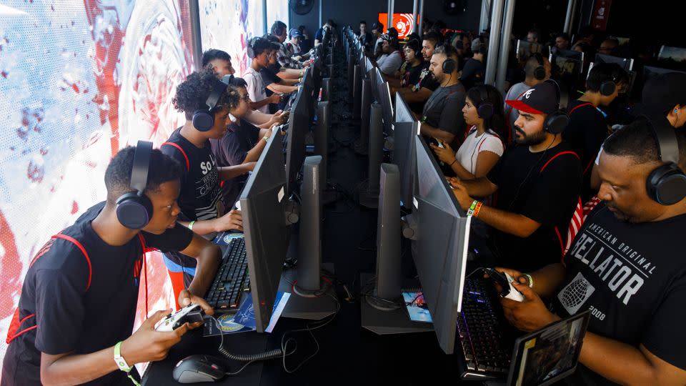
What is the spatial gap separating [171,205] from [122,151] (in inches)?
9.5

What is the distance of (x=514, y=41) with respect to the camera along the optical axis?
794cm

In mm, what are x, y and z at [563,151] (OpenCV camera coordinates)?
(999, -189, 1923)

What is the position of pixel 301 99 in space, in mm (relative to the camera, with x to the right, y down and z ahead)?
(-255, -570, 2592)

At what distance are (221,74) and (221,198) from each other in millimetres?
1422

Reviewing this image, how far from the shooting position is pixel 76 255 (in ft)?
4.25

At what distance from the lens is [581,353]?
1.24 m

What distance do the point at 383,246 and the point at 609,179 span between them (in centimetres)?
76

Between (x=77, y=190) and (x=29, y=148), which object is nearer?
(x=29, y=148)

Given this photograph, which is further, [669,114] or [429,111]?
[429,111]

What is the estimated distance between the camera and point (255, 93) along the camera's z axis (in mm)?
4418

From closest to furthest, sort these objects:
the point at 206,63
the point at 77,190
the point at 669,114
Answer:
the point at 77,190 → the point at 669,114 → the point at 206,63

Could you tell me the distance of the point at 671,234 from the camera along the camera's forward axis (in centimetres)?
121

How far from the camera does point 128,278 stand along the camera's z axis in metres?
1.53

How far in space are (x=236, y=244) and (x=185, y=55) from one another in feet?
6.85

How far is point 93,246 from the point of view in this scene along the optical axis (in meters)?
1.36

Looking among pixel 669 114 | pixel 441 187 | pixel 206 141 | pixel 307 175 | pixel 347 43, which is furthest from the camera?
pixel 347 43

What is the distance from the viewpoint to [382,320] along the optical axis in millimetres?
1563

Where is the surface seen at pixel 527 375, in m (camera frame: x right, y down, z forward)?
(0.47, 0.47, 1.09)

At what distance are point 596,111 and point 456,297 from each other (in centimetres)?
278

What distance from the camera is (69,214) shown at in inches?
75.5

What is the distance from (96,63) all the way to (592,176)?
315 centimetres
